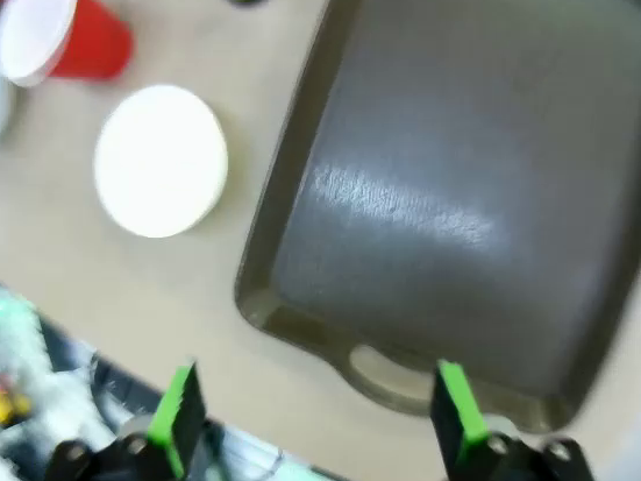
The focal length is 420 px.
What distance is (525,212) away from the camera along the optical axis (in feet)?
0.93

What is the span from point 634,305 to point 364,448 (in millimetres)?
254

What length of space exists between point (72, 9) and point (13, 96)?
214 millimetres

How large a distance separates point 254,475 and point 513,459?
0.54 metres

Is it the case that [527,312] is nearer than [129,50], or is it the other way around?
[527,312]

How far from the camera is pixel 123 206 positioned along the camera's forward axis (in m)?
0.34

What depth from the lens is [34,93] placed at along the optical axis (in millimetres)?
393

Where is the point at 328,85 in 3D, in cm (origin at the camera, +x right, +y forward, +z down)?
(0.7, 31.1, -11.9)

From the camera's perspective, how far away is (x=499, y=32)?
276 millimetres

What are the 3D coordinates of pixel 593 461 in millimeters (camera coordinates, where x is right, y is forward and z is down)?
(239, 276, 189)

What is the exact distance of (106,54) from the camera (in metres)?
0.32

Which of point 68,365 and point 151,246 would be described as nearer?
point 151,246

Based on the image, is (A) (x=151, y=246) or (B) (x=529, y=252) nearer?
(B) (x=529, y=252)

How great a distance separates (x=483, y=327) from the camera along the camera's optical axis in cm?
29.8

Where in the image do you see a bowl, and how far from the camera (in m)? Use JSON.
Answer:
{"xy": [161, 161], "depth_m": 0.338}

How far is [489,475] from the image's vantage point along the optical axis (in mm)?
78

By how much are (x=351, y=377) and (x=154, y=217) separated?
205 millimetres

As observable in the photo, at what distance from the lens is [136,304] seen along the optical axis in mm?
378
